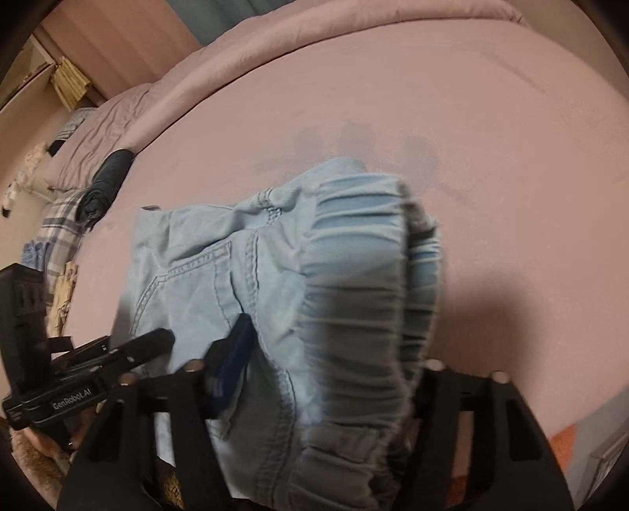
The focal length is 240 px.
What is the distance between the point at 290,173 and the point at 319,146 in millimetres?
36

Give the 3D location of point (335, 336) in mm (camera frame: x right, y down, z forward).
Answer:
(7, 24, 72)

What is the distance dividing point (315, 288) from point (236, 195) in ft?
0.542

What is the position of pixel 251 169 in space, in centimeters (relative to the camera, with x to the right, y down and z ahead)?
(-6.0, -8.8, 21.8)

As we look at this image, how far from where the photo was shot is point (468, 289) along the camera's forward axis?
105mm

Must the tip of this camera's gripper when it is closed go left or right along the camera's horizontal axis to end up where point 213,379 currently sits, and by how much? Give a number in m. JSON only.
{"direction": "left", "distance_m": 0.035}

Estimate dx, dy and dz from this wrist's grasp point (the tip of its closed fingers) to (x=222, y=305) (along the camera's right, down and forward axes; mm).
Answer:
(-59, -7, 17)

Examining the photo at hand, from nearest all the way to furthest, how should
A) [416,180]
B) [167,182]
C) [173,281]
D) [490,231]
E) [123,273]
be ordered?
[490,231], [416,180], [173,281], [123,273], [167,182]

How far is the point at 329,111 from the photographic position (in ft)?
0.696

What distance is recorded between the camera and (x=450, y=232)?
0.395 ft

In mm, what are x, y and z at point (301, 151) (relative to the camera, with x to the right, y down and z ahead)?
(-10, -95, 197)

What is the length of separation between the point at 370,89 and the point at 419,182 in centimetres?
14.8

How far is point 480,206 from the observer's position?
0.388 feet

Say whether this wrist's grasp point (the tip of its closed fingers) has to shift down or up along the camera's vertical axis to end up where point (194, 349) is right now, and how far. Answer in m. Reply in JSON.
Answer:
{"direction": "down", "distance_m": 0.026}

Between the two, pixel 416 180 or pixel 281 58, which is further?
pixel 281 58

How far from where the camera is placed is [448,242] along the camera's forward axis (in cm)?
11.9

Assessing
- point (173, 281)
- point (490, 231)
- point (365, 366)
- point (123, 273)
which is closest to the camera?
point (365, 366)

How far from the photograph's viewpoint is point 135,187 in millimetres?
415

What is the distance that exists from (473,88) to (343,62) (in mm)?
198

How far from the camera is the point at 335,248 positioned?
78 millimetres

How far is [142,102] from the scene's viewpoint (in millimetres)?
805

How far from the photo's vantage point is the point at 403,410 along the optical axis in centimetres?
6.3

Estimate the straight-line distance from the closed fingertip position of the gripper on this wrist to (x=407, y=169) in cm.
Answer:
11.8

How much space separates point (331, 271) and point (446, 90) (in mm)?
229

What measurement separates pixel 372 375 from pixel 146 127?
2.602 ft

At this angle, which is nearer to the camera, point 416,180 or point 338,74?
point 416,180

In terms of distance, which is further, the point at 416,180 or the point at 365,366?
the point at 416,180
